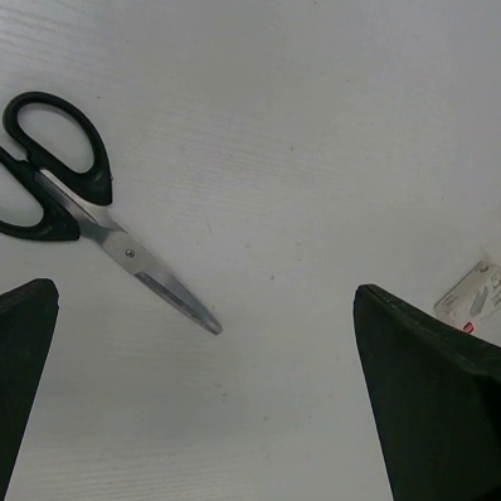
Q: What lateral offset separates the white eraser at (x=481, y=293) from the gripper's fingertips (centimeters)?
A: right by 18.9 cm
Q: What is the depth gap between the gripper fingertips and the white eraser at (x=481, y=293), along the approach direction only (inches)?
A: 4.2 in
